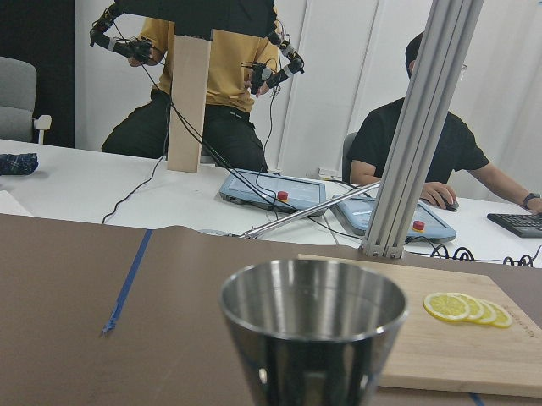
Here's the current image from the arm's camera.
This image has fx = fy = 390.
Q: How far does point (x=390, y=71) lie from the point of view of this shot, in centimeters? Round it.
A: 249
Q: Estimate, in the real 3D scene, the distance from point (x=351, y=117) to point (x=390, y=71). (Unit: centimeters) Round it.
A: 37
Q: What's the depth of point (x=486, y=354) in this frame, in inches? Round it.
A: 18
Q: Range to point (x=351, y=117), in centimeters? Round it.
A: 257
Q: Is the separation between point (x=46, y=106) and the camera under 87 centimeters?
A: No
